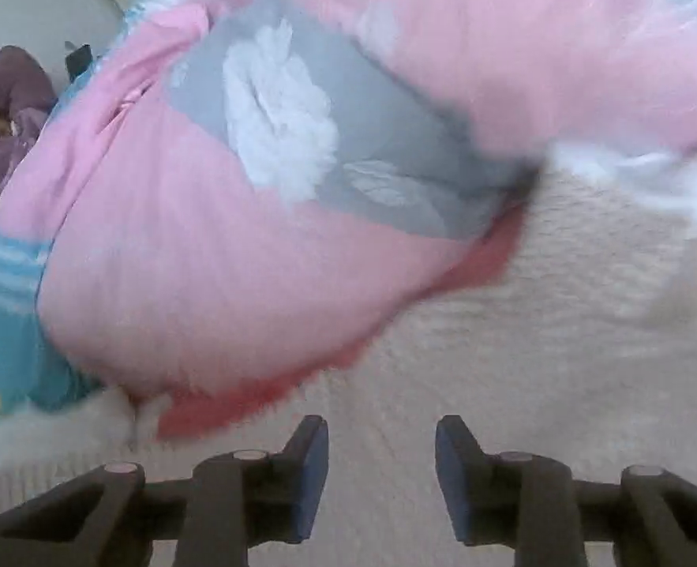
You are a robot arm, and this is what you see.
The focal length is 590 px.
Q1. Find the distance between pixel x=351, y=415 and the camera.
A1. 15.6 inches

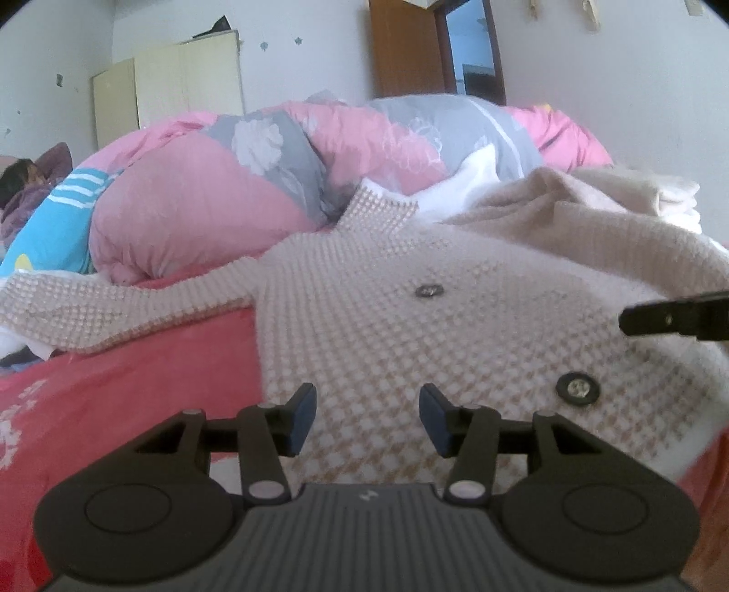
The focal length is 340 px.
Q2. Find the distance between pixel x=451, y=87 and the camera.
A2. 90.8 inches

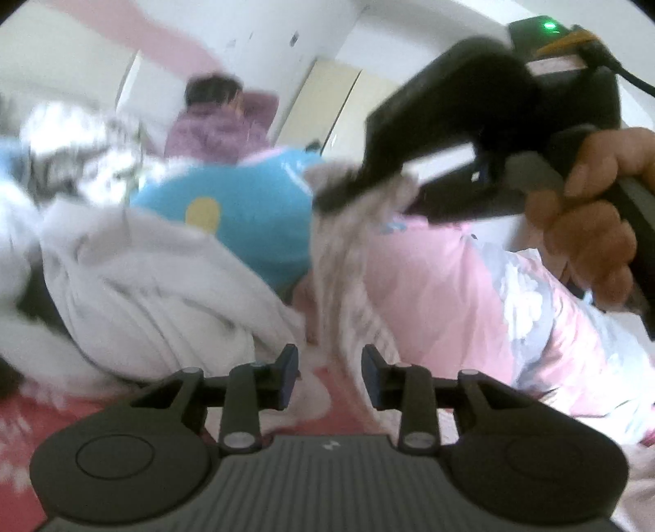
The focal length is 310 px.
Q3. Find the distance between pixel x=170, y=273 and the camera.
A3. 9.9 inches

